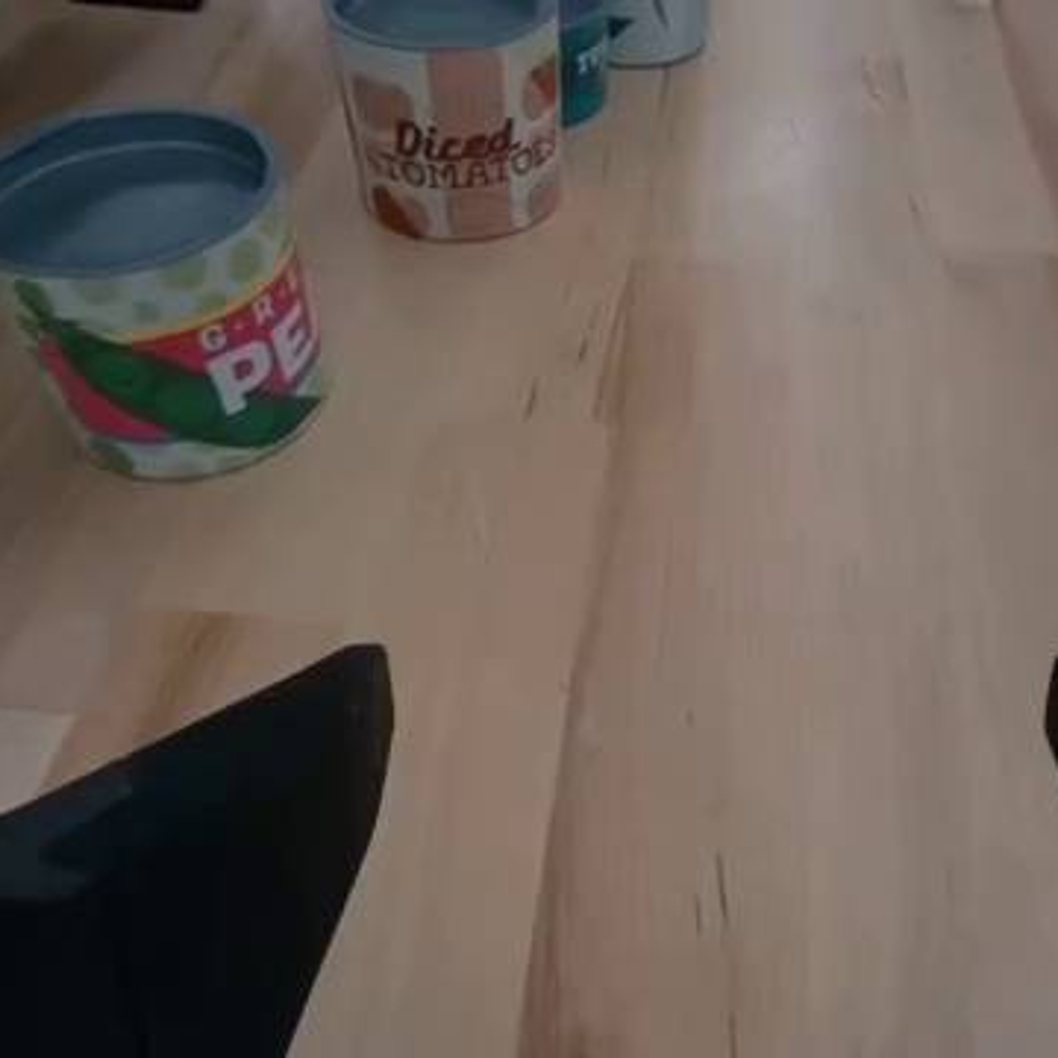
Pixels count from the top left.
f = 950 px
* **the can near (116, 216) depth (from camera) (inches):** 8
* **the can near (116, 216) length (inches):** 3
